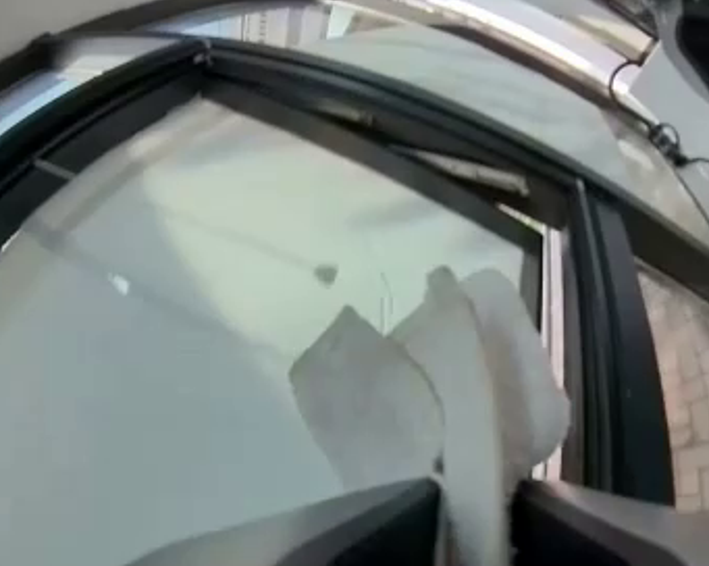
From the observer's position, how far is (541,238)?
19.81 inches

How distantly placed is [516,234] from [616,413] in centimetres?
40.2

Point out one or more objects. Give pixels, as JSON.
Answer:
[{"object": "cloth", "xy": [456, 381]}]

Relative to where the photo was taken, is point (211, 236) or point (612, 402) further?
point (211, 236)

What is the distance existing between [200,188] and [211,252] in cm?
12.9

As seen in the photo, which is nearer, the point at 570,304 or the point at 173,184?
the point at 570,304

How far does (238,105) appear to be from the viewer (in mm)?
578

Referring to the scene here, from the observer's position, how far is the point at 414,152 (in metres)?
0.53

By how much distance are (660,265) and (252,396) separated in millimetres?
740

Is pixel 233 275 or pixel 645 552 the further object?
pixel 233 275

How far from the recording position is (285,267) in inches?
15.63

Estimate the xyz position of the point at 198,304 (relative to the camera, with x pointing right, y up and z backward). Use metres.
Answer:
(-0.170, -0.020, -0.346)

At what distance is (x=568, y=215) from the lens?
405mm

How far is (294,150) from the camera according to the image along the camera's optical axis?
1.811 feet

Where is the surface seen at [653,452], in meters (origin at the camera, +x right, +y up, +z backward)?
(0.247, -0.143, -0.161)

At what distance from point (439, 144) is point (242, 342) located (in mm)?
419

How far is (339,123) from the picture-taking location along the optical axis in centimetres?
54.5

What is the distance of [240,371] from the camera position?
0.31 metres
